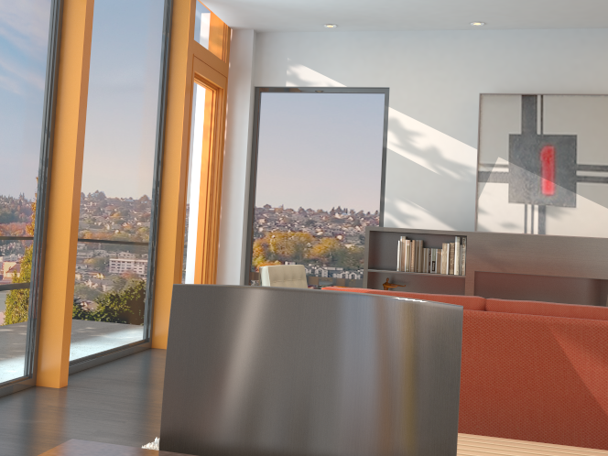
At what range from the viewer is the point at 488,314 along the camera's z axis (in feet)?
10.5

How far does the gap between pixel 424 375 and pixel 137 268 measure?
5.65 metres

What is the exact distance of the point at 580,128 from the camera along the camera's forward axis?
7607 mm

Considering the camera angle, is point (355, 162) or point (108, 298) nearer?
point (108, 298)

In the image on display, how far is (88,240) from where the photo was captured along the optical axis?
5816 millimetres

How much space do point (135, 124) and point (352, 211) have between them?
2641 mm

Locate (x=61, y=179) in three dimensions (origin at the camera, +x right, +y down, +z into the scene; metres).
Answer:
(-1.57, -0.31, 5.15)

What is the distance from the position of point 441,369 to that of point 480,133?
22.1 ft

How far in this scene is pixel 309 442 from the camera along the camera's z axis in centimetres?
140

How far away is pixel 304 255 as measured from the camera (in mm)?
8371

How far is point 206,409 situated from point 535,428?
2.18 metres

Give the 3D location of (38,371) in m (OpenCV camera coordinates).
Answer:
(-1.70, 0.92, 5.16)

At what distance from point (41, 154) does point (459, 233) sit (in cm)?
382

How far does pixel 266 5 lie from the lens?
740cm

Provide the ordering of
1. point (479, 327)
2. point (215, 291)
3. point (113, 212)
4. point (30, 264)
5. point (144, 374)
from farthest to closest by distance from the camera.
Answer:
point (113, 212)
point (144, 374)
point (30, 264)
point (479, 327)
point (215, 291)

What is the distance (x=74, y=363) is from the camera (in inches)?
225

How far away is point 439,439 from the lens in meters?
1.28

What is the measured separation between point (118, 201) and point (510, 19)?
400 centimetres

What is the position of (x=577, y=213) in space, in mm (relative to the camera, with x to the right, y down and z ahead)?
(2437, -135, 7470)

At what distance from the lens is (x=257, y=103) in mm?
8464

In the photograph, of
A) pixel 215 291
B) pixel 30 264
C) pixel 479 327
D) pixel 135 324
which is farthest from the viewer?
pixel 135 324

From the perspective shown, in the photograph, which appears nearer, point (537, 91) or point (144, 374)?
point (144, 374)

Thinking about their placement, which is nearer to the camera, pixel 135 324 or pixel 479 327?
pixel 479 327
